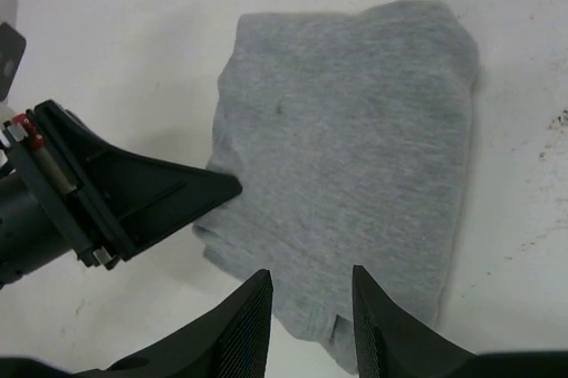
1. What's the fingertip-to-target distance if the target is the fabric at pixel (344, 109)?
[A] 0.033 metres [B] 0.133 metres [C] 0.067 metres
[B] 0.133 metres
